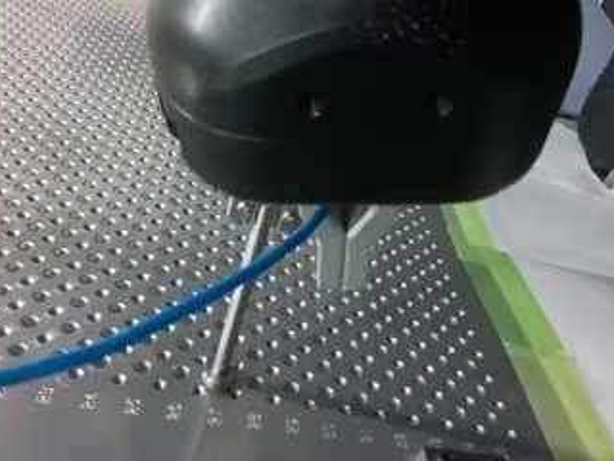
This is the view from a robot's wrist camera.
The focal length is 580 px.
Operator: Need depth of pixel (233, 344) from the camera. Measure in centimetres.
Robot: 29.2 cm
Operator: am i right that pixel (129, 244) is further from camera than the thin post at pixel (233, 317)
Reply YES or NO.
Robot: YES
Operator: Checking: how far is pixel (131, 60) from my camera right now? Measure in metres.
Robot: 0.621 m
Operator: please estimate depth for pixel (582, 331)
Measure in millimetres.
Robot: 443 mm
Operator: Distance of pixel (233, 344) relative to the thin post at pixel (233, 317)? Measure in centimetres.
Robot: 1.9 cm
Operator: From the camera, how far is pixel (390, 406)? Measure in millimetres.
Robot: 325 mm
